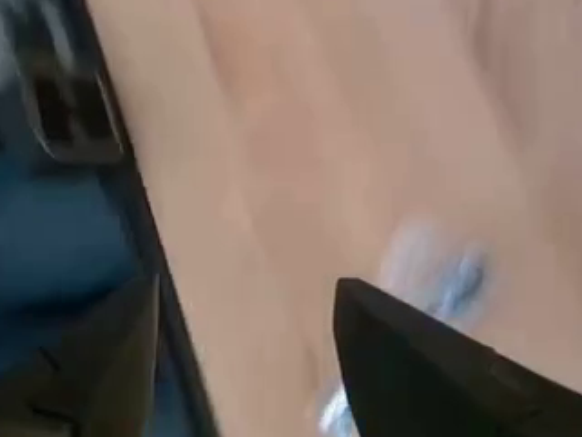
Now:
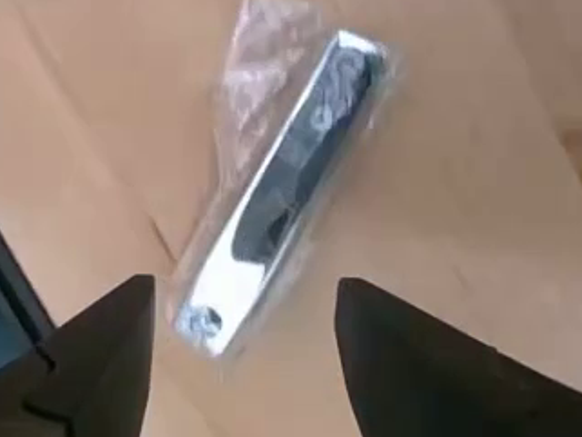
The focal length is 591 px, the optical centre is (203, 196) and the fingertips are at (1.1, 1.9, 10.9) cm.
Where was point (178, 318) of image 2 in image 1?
[321, 419]
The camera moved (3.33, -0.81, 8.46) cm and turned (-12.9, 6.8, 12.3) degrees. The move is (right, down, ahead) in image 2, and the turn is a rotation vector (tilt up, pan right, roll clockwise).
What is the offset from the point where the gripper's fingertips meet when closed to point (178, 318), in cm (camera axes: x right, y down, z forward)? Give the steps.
Match in image 1: (321, 419)
Lens distortion: small
With the camera's turn undone = (321, 419) rotated by (12.9, -6.8, -12.3) degrees = (273, 254)
Parallax in x = 273 - 178 = 95 px
Pixels from centre = 273 - 203 = 70 px
Depth = (focal length · move right - pixels from centre · move ahead) / parallax = (591 · 3.33 - 70 · 8.46) / 95 = (1968.03 - 592.2) / 95 = 1375.83 / 95 = 14.5 cm
Right of the camera = (x - centre x) · depth / focal length = (178 - 203) · 14.5 / 591 = -0.6 cm
Down from the camera = (y - centre y) · depth / focal length = (318 - 196) · 14.5 / 591 = 3.0 cm
From the fingertips = (right, down, depth) - fingertips = (-0.6, 3.0, 14.5) - (1.1, 1.9, 10.9) = (-1.7, 1.1, 3.6) cm
Between the fingers? no
